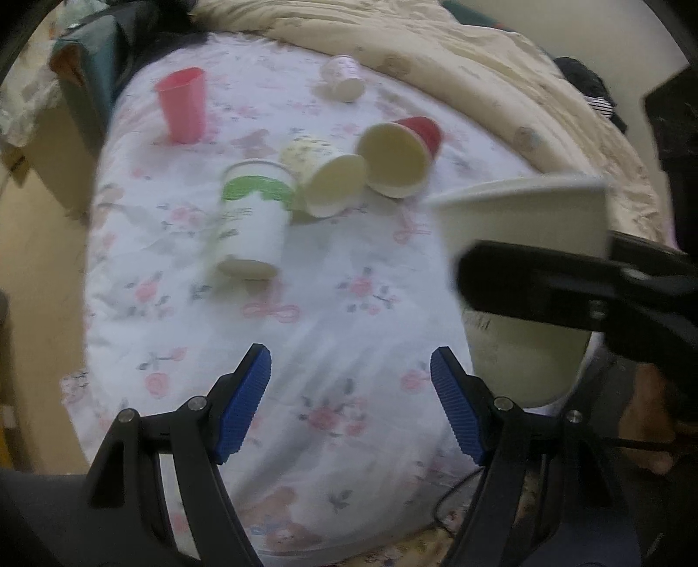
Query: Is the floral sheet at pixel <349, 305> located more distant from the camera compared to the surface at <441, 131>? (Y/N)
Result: N
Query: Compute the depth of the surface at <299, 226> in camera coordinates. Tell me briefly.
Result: The estimated depth of the surface at <299, 226> from the camera is 25.4 cm.
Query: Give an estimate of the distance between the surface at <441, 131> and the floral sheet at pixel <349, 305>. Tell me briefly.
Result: Going straight from the surface at <441, 131> to the floral sheet at pixel <349, 305> covers 26.5 cm.
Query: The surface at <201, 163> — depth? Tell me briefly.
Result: The surface at <201, 163> lies at roughly 26.2 cm from the camera.
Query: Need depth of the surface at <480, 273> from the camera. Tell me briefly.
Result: In camera coordinates, the surface at <480, 273> has a depth of 6.3 cm.
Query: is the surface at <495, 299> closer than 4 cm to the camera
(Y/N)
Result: N
